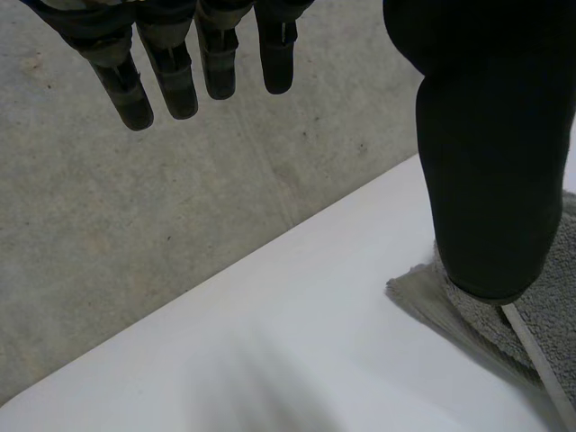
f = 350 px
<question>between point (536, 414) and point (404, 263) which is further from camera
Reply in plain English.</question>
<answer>Between point (404, 263) and point (536, 414), the one that lies farther from the camera is point (404, 263).</answer>
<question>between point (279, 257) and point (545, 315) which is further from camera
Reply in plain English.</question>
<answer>Between point (545, 315) and point (279, 257), the one that lies farther from the camera is point (279, 257).</answer>
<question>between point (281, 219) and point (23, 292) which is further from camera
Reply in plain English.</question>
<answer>Between point (23, 292) and point (281, 219), the one that lies farther from the camera is point (281, 219).</answer>
